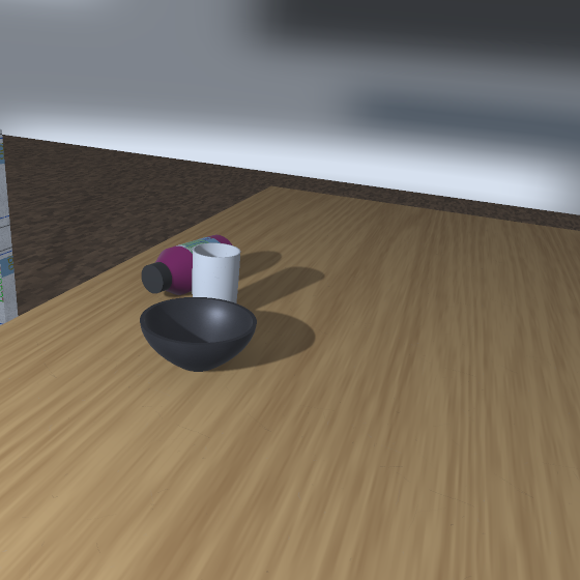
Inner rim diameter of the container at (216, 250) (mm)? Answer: 43
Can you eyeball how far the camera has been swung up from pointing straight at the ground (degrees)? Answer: 69
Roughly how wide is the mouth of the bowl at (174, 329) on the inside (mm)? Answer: 87
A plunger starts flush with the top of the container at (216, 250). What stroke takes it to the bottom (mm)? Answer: 65
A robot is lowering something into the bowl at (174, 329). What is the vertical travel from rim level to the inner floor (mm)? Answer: 37
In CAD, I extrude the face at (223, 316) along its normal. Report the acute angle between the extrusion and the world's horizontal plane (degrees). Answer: 27
